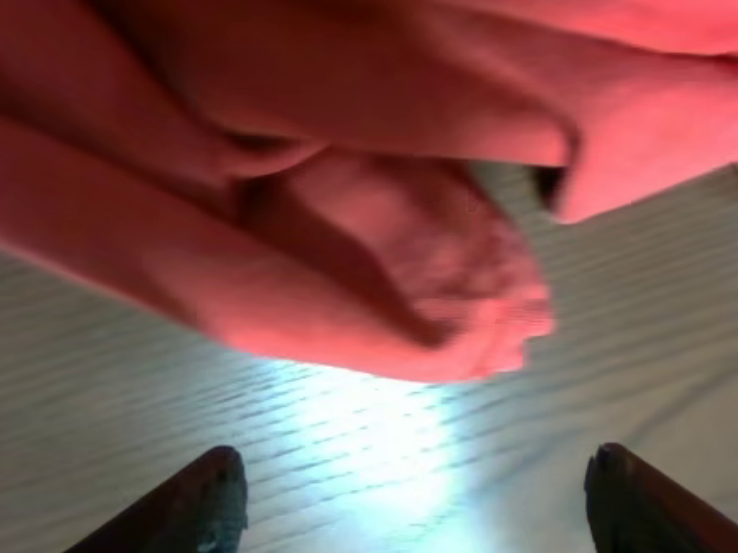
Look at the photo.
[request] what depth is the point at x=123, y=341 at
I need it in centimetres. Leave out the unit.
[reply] 16.4
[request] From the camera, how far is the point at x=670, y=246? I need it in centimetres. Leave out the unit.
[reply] 18.7
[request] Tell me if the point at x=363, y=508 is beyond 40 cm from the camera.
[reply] No.
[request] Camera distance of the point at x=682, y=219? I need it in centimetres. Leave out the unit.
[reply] 18.4
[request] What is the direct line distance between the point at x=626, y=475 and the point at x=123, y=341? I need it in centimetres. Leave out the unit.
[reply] 13.9
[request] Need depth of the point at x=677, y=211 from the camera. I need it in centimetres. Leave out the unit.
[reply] 18.3
